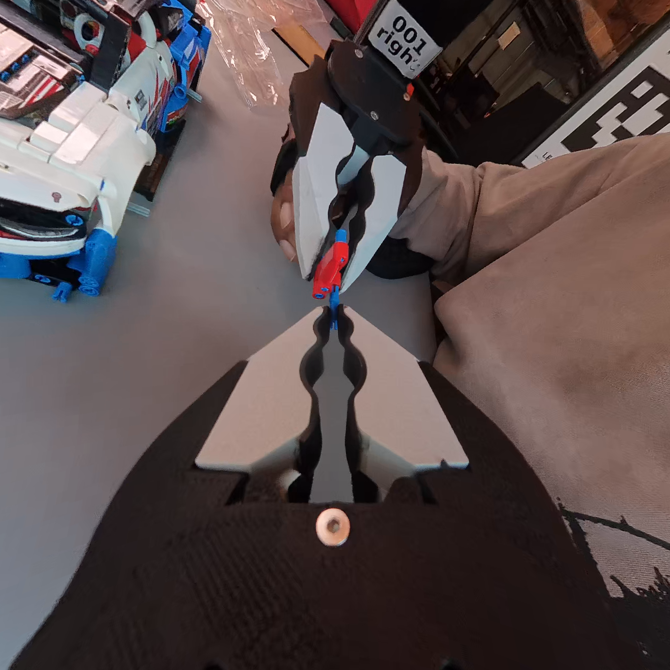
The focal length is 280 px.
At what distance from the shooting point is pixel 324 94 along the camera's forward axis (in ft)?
0.539

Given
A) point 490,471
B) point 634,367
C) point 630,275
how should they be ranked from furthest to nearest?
1. point 630,275
2. point 634,367
3. point 490,471

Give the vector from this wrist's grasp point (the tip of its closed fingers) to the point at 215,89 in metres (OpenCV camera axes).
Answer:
(-0.121, -0.234, 0.132)

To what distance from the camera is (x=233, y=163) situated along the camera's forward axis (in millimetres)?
251

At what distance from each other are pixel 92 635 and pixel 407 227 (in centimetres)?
36.1

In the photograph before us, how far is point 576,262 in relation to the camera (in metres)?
0.244

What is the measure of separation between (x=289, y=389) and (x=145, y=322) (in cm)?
10.8

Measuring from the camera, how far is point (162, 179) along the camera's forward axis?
195mm

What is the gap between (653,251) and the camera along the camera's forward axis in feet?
0.685

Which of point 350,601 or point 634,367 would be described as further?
point 634,367

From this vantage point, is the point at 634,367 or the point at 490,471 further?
the point at 634,367

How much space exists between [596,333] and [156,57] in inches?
13.76

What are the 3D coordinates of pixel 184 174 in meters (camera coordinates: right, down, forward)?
(-0.112, -0.120, 0.210)

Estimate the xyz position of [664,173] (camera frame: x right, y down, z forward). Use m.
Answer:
(0.271, -0.133, 0.231)

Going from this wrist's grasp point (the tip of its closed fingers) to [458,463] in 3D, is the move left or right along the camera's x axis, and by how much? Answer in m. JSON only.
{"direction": "right", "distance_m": 0.028}

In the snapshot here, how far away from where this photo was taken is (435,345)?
0.327 metres

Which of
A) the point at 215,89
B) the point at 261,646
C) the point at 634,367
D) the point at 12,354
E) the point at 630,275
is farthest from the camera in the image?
the point at 215,89

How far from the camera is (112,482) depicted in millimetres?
112

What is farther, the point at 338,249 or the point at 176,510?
the point at 338,249

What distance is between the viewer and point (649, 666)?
0.136m

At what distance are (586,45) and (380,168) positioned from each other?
6.834 metres

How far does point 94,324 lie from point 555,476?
281 millimetres

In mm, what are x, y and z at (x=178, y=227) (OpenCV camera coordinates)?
(-103, -71, 186)

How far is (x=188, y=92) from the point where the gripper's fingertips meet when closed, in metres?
0.232

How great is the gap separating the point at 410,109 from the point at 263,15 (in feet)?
1.120

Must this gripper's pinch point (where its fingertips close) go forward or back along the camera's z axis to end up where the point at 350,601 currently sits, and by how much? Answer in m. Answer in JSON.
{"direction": "back", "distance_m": 0.111}

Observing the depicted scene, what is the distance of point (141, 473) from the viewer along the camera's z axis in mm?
62
